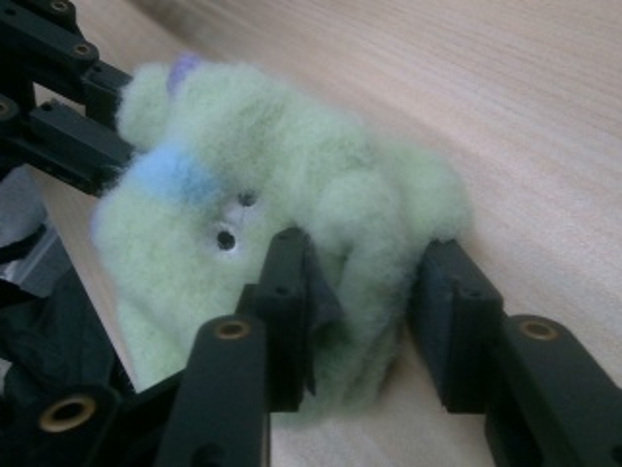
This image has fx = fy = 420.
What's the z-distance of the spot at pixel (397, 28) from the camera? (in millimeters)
144 mm
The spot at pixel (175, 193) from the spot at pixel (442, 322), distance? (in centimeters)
6.4 cm
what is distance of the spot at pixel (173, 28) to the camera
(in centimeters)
21.0 cm
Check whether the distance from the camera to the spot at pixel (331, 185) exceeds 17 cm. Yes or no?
no
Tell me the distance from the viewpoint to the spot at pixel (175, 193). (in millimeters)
98 mm
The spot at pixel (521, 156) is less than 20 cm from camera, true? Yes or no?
yes
